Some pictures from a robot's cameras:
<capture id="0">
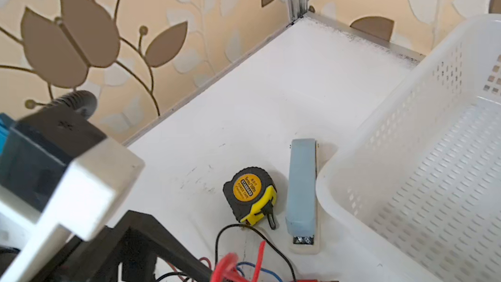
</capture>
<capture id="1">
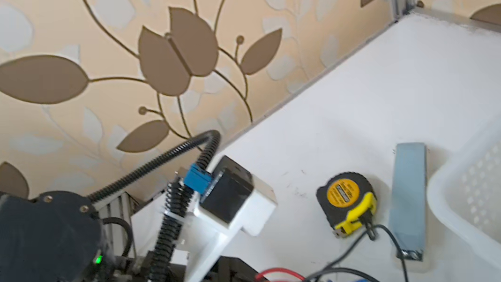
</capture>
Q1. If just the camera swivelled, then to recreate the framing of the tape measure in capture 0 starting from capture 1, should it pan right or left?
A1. right

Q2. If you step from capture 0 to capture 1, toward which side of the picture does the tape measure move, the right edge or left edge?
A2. right edge

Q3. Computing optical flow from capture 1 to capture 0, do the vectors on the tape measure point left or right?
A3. left

